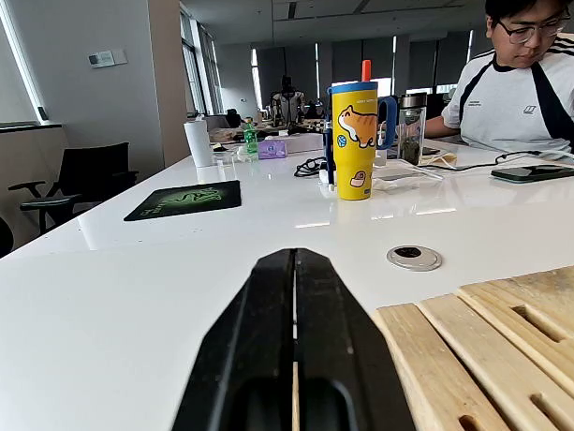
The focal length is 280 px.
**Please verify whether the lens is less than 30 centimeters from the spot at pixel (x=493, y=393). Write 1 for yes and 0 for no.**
1

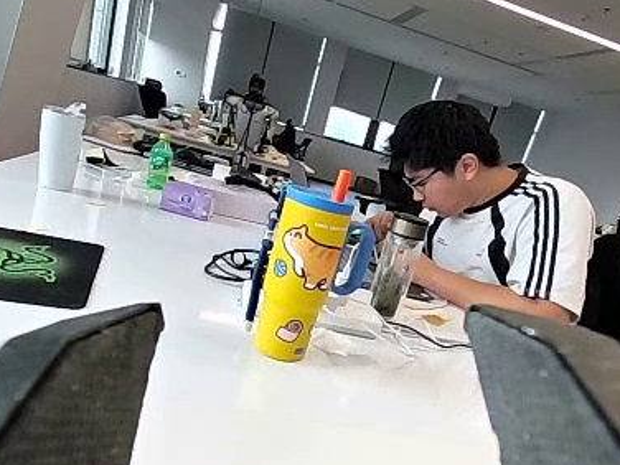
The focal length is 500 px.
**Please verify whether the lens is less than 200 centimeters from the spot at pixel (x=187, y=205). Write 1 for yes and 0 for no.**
1

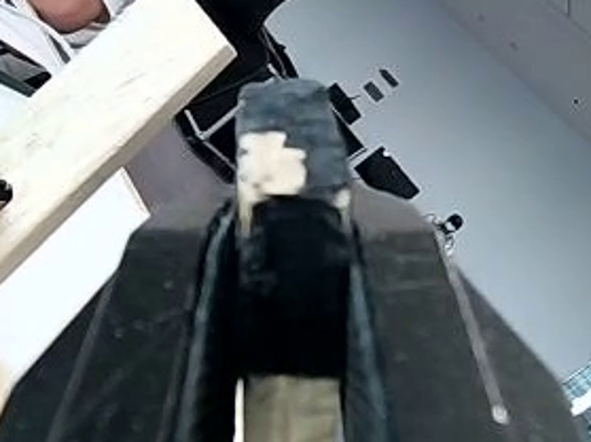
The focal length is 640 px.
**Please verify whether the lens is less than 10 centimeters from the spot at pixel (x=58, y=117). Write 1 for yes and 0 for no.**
0

